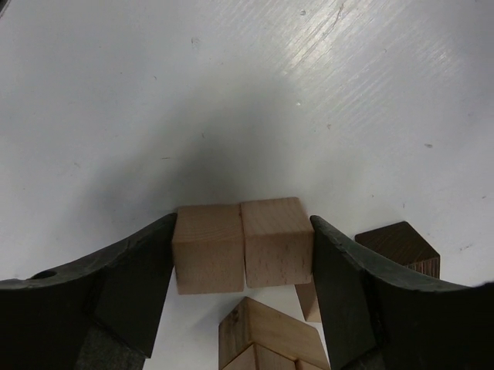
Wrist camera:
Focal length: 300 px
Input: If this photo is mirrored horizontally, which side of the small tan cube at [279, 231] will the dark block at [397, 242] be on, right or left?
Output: Left.
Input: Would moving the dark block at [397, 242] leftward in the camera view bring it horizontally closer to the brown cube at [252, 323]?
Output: Yes.
